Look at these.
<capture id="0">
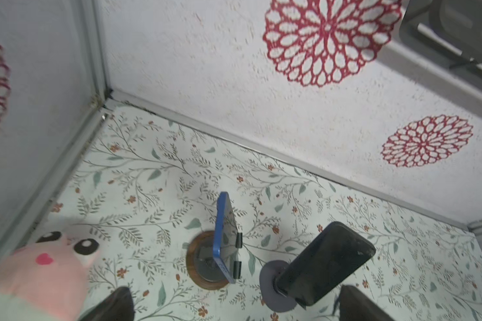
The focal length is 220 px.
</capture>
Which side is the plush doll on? left
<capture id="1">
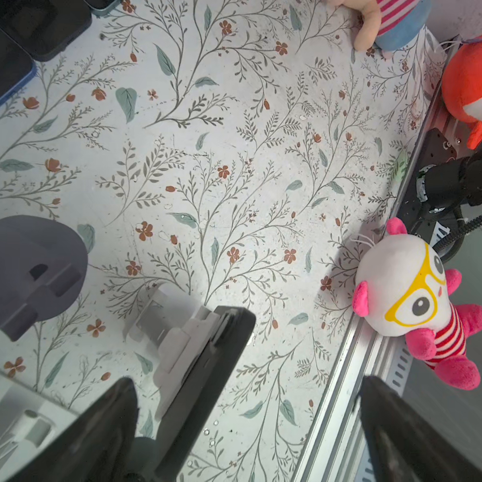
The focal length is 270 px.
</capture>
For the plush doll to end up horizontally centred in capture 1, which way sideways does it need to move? left
